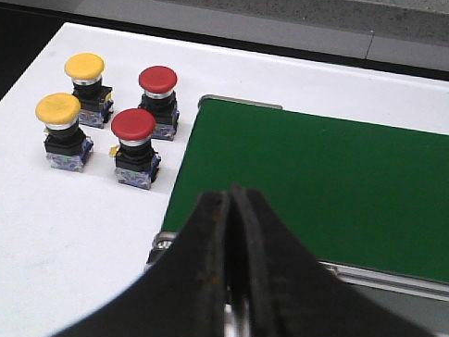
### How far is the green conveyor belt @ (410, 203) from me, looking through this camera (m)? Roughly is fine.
Around 0.36 meters.

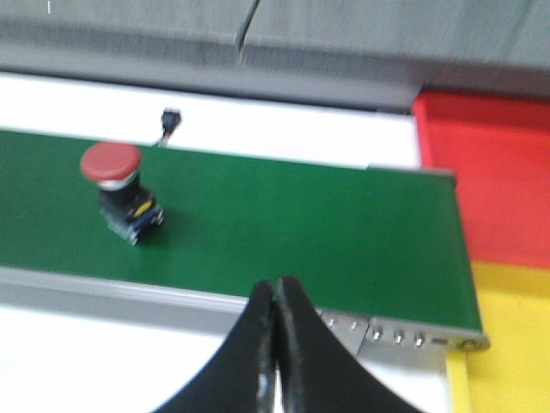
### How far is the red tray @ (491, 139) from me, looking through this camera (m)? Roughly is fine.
Around 0.50 meters.

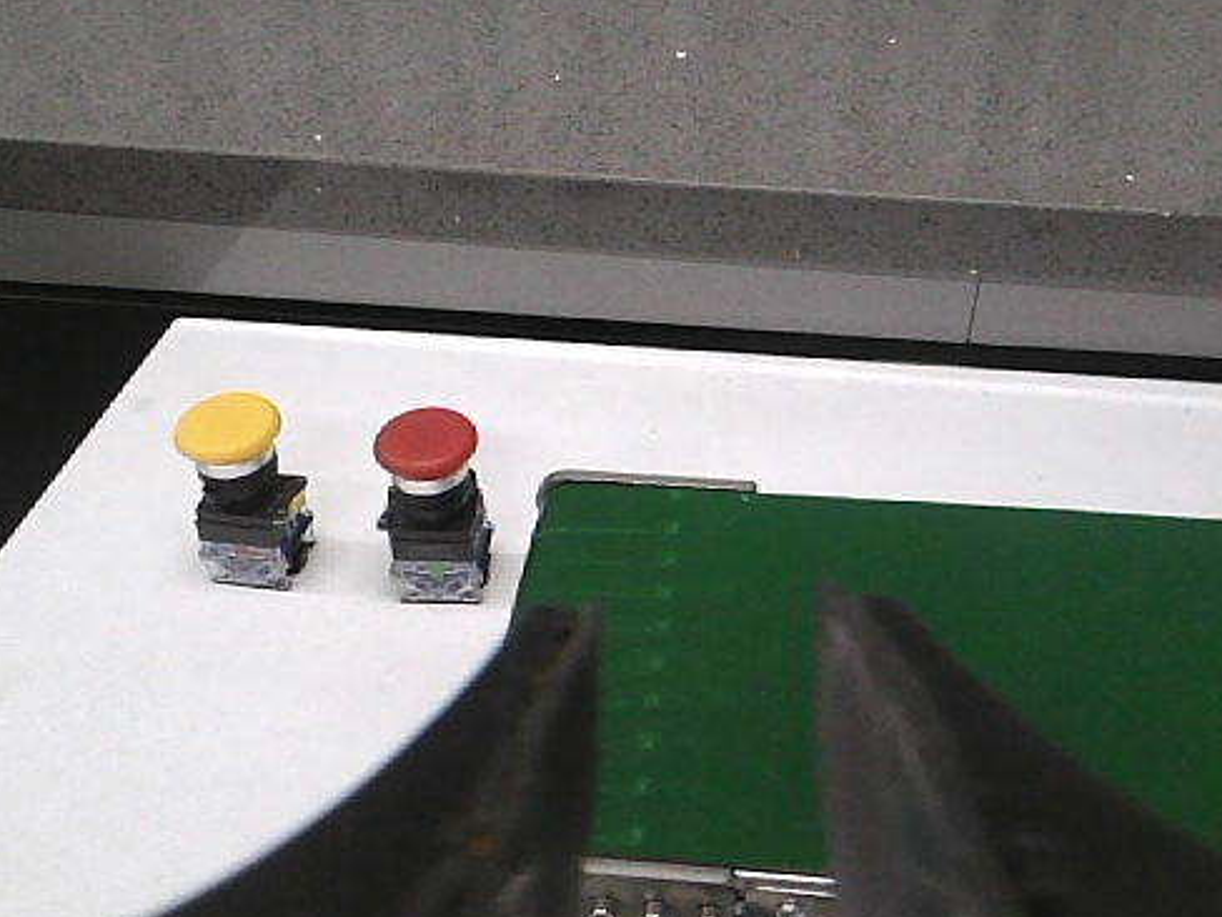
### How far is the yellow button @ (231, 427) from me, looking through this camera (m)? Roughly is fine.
Around 0.47 meters.

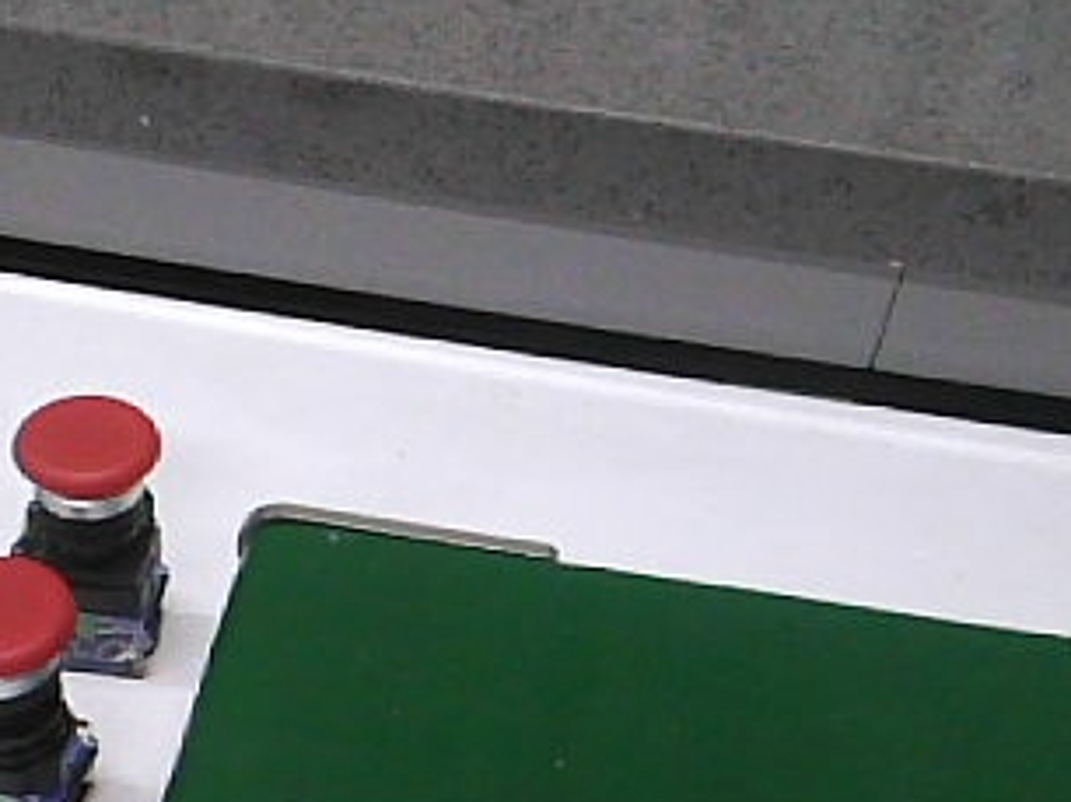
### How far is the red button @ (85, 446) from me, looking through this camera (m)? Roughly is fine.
Around 0.45 meters.

